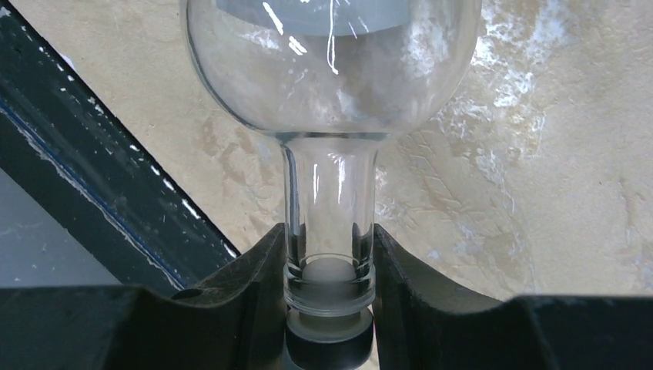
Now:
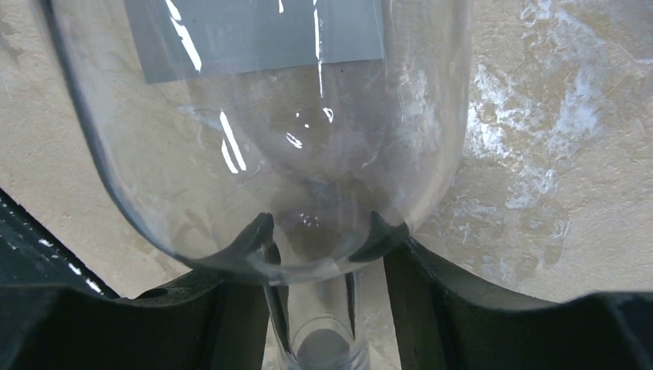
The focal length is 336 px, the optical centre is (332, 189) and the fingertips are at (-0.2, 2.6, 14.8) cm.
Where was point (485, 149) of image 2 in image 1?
[478, 58]
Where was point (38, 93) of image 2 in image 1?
[139, 23]
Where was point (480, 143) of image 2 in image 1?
[475, 53]
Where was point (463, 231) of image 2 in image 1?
[461, 128]
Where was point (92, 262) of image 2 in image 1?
[168, 165]
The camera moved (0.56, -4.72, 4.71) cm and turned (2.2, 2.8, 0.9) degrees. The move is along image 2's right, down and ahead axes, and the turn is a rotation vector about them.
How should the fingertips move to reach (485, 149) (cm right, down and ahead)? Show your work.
Same point in image 1: (478, 58)
Lens distortion: small
Without the rotation = (478, 58) rotated by (-2.2, -2.8, -0.9) degrees = (455, 73)
Disparity in y = 73 - 149 = -76 px
Pixels from centre = 73 - 189 = -116 px
Depth = (focal length * move down - pixels from centre * move ahead) / disparity = (336 * (-4.72) - (-116) * 4.71) / (-76) = (-1585.92 - (-546.36)) / (-76) = -1039.56 / (-76) = 13.7 cm
Right of the camera = (x - centre x) * depth / focal length = (485 - 332) * 13.7 / 336 = 6.2 cm
Down from the camera = (y - centre y) * depth / focal length = (149 - 189) * 13.7 / 336 = -1.6 cm
Offset = (right, down, depth) - fingertips = (6.2, -1.6, 13.7) - (-0.2, 2.6, 14.8) = (6.4, -4.2, -1.1) cm
Between the fingers? no
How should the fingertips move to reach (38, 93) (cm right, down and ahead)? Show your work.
Same point in image 1: (139, 23)
Lens distortion: small
Without the rotation = (139, 23) rotated by (-2.2, -2.8, -0.9) degrees = (118, 37)
Disparity in x = 118 - 38 = 80 px
Pixels from centre = 118 - 332 = -214 px
Depth = (focal length * move right - pixels from centre * move ahead) / disparity = (336 * 0.56 - (-214) * 4.71) / 80 = (188.16 - (-1007.94)) / 80 = 1196.1 / 80 = 15.0 cm
Right of the camera: about -13.3 cm
Down from the camera: about -4.4 cm
Offset = (right, down, depth) - fingertips = (-13.3, -4.4, 15.0) - (-0.2, 2.6, 14.8) = (-13.1, -7.0, 0.2) cm
Between the fingers? no
